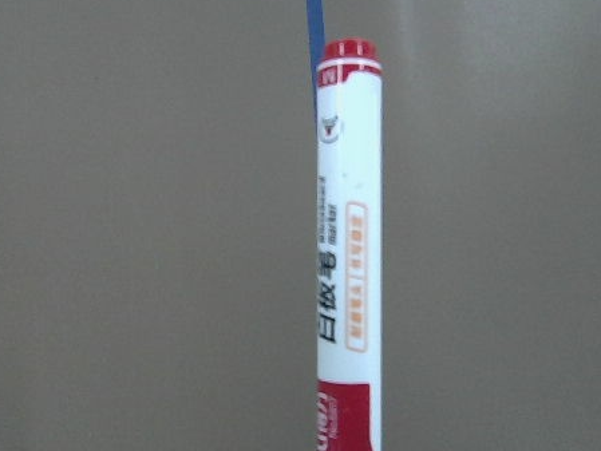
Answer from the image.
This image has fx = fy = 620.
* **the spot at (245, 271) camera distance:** 38.1 centimetres.
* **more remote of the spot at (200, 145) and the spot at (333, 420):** The spot at (200, 145).
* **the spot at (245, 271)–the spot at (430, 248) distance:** 11.7 centimetres.
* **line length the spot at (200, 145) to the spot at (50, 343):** 14.7 centimetres.
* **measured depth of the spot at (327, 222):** 13.4 centimetres.
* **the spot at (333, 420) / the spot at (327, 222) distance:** 4.2 centimetres.
